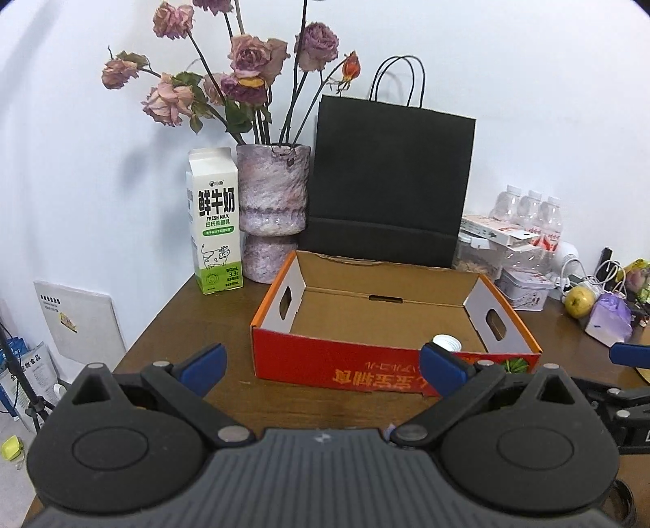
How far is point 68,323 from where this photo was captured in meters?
0.748

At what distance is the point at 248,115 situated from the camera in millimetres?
412

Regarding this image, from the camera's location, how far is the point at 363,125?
425mm

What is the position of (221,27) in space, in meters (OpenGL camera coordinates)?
(-0.206, 0.492, -0.440)

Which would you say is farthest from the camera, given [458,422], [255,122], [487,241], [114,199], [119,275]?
[119,275]

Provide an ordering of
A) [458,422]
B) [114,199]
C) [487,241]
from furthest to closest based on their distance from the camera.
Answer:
1. [114,199]
2. [487,241]
3. [458,422]

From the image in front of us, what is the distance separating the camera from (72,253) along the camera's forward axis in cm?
65.5

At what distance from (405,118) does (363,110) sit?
0.065 metres

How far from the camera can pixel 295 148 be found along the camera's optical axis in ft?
1.446

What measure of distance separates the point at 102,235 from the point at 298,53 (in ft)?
2.142

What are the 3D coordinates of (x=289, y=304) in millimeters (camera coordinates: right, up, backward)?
(-47, -47, -419)

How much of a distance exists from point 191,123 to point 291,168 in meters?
0.170

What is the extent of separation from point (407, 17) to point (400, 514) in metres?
0.673

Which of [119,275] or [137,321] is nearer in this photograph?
[119,275]

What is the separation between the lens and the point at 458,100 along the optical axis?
484 millimetres

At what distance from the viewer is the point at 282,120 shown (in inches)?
20.42

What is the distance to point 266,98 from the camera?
1.182ft

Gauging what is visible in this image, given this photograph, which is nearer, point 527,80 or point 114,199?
point 527,80

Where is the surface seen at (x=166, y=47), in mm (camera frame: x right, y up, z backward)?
(-336, 478, -450)

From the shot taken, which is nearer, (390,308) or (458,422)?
(458,422)

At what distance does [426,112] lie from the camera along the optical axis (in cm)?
40.6

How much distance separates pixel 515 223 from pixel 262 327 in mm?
552

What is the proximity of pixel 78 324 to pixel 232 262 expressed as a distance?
729 mm
